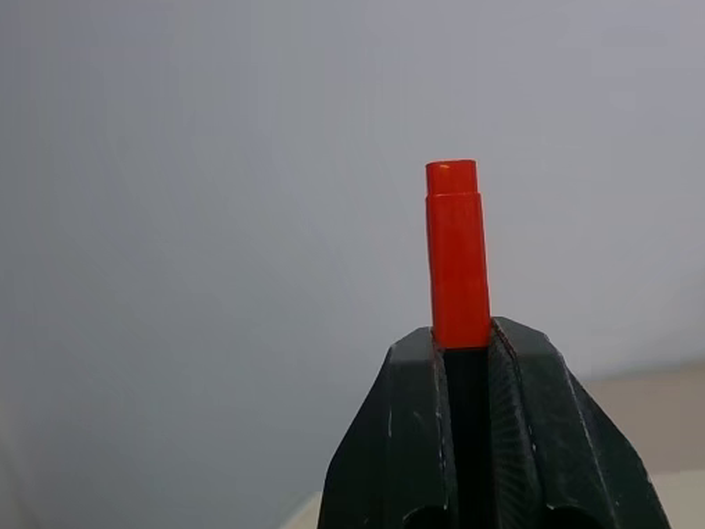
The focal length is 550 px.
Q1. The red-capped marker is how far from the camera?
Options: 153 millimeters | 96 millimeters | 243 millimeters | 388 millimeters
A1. 96 millimeters

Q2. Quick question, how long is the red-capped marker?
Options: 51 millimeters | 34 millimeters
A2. 34 millimeters

